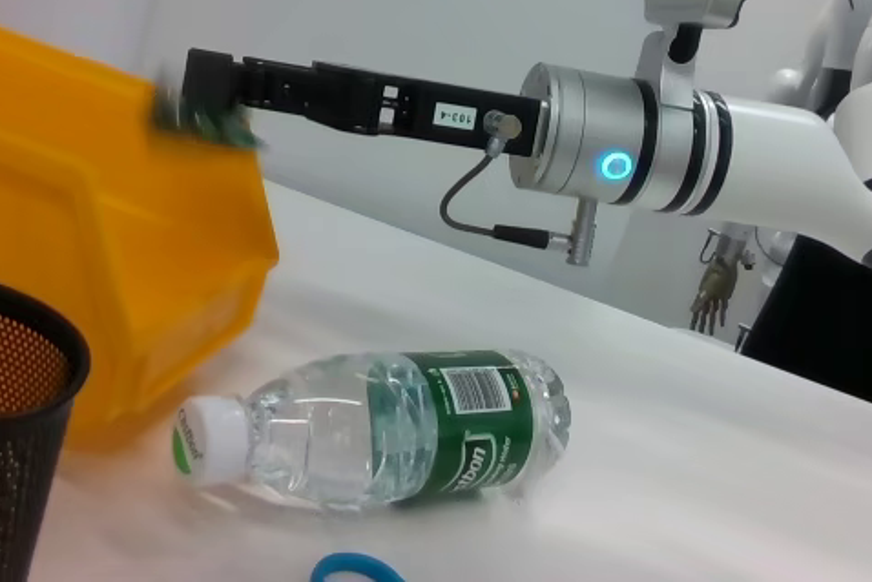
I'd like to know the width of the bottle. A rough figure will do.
0.06 m

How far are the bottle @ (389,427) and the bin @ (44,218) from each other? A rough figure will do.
0.15 m

